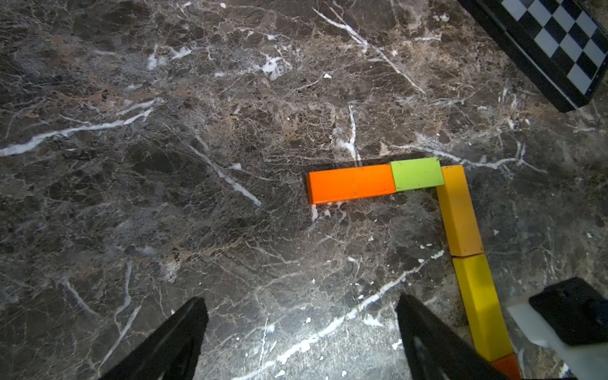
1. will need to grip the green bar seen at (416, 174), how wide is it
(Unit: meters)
Approximately 0.029 meters.
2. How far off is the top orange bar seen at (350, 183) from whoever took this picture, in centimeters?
It's about 21.0 centimeters away.
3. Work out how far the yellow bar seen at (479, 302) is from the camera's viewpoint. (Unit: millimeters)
It's about 213 millimeters away.
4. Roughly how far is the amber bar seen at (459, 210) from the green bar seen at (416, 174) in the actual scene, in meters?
~0.060 meters
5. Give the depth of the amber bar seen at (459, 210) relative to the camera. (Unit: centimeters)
Estimated at 22.8 centimeters.
